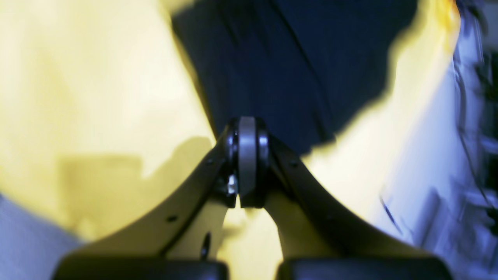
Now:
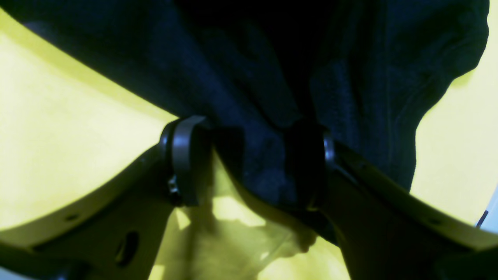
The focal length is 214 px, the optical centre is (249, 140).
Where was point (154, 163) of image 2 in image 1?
on the gripper
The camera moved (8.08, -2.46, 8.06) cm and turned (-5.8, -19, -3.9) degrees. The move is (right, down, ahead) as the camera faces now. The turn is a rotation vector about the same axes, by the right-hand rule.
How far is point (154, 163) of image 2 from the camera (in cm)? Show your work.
Match in image 1: it moves with the camera, so can't triangulate
Estimated depth: about 7.7 cm
